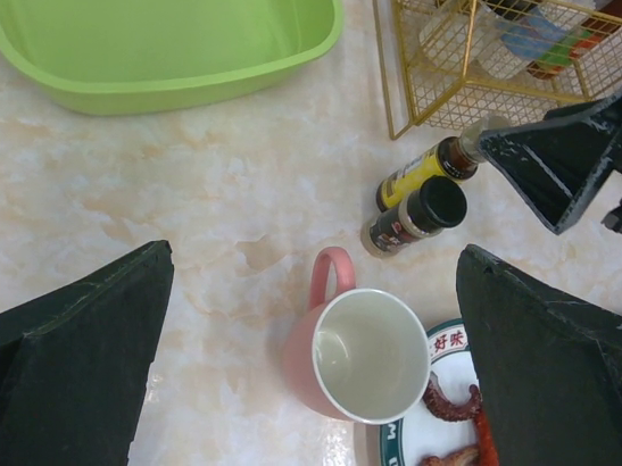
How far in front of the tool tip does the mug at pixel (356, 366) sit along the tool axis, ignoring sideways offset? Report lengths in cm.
6.0
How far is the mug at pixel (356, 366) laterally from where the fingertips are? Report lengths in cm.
3.6 to the right
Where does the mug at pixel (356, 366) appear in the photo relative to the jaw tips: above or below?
below
